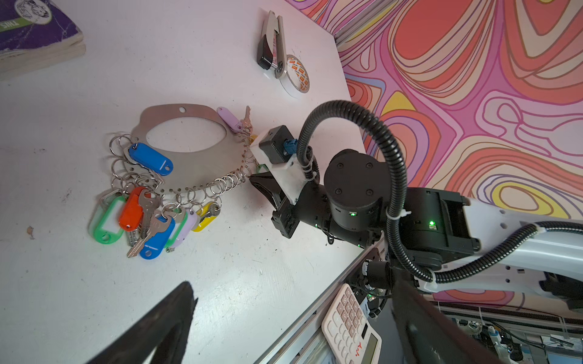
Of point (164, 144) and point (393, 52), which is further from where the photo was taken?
point (393, 52)

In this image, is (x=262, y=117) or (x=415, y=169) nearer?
(x=262, y=117)

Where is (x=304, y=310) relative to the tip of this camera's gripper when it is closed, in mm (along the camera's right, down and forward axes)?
(21, 178, 284)

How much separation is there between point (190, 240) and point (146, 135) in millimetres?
136

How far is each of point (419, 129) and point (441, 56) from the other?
0.212m

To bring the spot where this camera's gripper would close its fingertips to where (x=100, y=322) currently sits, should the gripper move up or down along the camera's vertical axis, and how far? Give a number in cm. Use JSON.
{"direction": "down", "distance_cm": 7.7}

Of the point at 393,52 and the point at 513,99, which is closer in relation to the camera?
the point at 513,99

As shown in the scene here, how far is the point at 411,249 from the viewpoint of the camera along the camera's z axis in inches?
8.42

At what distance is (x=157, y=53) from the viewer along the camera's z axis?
28.8cm

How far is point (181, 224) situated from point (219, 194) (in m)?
0.068

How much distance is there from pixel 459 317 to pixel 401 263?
753mm

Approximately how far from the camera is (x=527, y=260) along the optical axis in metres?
0.209

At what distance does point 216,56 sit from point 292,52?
0.256 m

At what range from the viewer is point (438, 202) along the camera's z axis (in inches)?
8.77

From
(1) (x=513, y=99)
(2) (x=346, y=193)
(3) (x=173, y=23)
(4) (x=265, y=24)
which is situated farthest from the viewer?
(1) (x=513, y=99)

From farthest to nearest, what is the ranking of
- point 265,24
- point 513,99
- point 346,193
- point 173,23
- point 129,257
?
point 513,99 > point 265,24 > point 173,23 > point 129,257 > point 346,193

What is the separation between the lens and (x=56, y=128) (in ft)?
0.659

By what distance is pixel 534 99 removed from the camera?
525 mm

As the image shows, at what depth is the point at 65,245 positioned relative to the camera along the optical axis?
0.620 ft

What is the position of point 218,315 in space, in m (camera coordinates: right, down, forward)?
(-0.100, 0.170, 0.269)

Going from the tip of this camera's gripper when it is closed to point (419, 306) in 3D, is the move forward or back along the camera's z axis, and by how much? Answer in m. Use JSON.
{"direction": "back", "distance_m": 0.017}

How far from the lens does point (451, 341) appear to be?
62 mm

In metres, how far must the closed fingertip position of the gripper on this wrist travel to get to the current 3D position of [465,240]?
0.201

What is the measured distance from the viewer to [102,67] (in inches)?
9.39

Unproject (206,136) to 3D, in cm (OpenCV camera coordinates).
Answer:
(-13.5, -6.0, 31.3)

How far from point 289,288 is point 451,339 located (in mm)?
335

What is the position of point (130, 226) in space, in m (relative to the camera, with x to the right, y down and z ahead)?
(-0.172, 0.047, 0.215)
